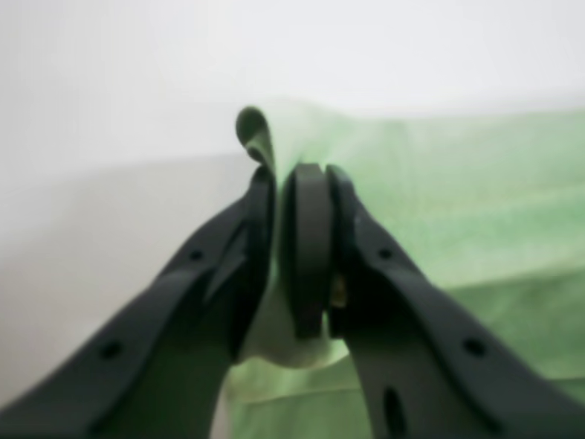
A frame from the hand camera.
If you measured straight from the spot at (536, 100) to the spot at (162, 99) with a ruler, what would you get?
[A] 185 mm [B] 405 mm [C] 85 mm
A
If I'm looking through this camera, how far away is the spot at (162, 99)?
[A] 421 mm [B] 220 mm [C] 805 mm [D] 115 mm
B
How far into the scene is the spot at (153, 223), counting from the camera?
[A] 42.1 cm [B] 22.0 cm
B
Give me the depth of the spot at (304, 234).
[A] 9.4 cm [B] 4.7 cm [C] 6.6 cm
A
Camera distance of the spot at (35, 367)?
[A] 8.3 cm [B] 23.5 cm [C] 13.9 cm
B
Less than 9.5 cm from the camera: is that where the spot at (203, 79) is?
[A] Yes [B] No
B
